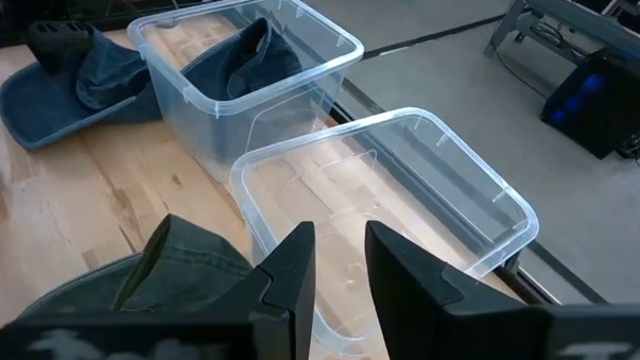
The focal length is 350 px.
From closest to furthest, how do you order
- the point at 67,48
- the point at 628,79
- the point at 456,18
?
the point at 67,48, the point at 628,79, the point at 456,18

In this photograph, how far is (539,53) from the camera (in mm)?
3004

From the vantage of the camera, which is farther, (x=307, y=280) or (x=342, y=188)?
(x=342, y=188)

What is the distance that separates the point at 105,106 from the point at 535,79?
10.045ft

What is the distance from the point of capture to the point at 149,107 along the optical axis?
0.485 meters

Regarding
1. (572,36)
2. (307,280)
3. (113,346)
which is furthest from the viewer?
(572,36)

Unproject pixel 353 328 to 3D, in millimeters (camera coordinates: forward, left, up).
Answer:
(377, -37, -162)

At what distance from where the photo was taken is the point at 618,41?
2215mm

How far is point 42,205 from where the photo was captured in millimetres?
386

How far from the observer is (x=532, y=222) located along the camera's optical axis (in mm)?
323

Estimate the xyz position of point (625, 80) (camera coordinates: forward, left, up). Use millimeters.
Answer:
(1964, -1722, 562)

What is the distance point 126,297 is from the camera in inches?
11.98

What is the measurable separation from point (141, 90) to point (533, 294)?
57.4 cm

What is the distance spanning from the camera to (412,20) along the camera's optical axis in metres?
2.996

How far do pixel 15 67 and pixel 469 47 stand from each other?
10.012ft

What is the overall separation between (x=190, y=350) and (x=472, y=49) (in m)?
3.274

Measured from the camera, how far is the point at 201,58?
0.447 meters

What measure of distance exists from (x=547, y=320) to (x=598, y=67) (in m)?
2.646

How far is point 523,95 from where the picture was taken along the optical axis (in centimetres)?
254.1

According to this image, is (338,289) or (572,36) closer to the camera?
(338,289)

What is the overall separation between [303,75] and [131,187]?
0.252 metres

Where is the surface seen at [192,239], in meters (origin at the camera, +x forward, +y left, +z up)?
(0.334, 0.124, -0.058)
